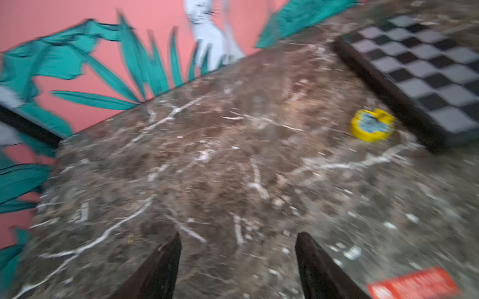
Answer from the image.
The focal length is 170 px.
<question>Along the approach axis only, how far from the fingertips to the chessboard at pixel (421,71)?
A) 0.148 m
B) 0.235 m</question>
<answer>B)</answer>
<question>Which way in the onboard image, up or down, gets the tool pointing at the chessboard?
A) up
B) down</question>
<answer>A)</answer>
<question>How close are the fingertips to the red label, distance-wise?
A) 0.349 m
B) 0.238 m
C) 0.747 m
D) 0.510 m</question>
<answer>B)</answer>
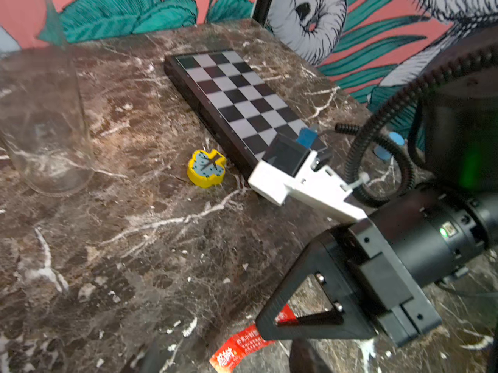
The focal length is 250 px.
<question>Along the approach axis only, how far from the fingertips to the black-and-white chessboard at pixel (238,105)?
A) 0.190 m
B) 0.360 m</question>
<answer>B)</answer>
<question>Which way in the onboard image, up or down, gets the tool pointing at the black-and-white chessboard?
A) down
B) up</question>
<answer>B)</answer>
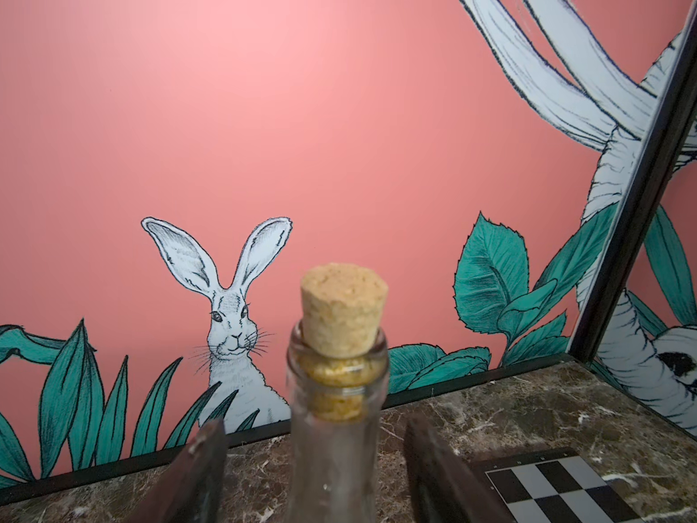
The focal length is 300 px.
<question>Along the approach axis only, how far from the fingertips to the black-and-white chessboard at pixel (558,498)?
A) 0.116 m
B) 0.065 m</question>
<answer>A)</answer>
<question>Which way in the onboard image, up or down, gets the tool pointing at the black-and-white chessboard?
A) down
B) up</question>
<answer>A)</answer>
